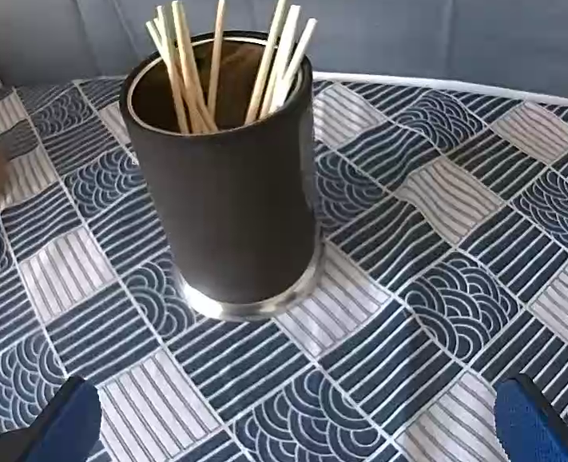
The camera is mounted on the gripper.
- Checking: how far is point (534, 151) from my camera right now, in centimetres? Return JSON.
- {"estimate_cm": 44.0}
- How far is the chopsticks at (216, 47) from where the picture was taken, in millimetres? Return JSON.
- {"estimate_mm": 290}
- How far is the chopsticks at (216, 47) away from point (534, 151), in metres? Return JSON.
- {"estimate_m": 0.330}
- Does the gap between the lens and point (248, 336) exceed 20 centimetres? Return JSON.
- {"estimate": true}
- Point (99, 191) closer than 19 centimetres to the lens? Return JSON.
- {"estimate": false}
